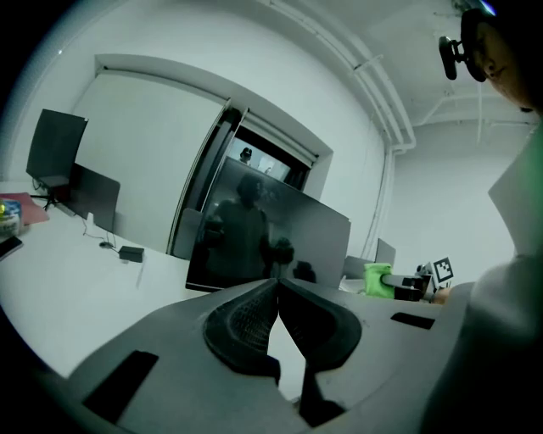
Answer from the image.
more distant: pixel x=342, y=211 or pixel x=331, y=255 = Pixel x=342, y=211.
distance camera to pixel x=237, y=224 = 0.33 m.
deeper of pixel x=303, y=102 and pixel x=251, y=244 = Pixel x=303, y=102.
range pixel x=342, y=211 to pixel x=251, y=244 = 0.99 m.
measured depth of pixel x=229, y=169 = 0.33 m.
